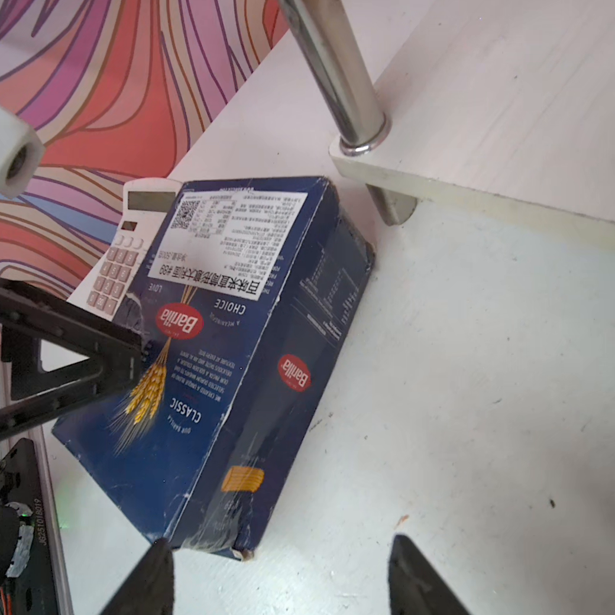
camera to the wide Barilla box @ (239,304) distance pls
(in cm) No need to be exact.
22 cm
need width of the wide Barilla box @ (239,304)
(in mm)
148 mm
